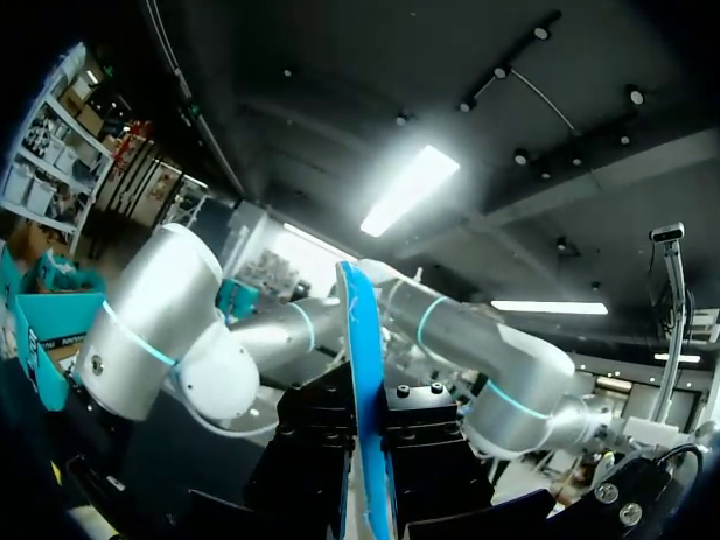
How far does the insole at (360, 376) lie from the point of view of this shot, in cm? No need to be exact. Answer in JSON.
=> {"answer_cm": 9}
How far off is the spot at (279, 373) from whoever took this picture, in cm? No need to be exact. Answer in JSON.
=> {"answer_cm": 132}
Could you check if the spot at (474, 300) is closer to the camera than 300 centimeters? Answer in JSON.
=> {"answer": false}
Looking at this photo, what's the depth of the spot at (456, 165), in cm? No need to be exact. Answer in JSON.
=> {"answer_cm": 172}
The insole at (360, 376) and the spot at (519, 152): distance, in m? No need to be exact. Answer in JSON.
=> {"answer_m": 2.33}
